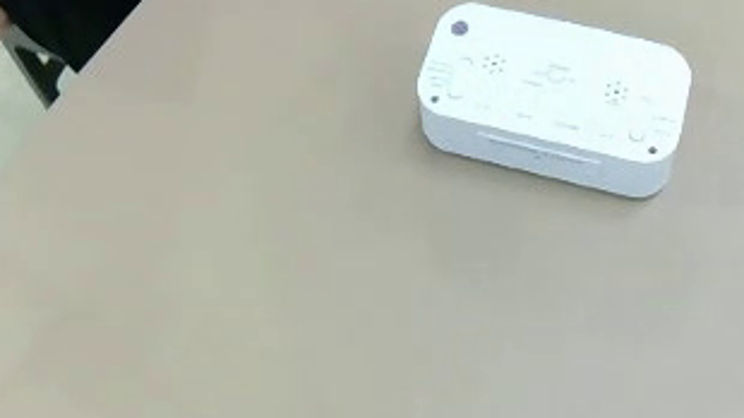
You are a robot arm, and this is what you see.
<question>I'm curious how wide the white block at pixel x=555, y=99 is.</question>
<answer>8.3 cm</answer>
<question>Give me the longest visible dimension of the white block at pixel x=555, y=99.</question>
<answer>13.8 cm</answer>
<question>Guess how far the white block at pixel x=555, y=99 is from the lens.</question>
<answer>42.3 cm</answer>
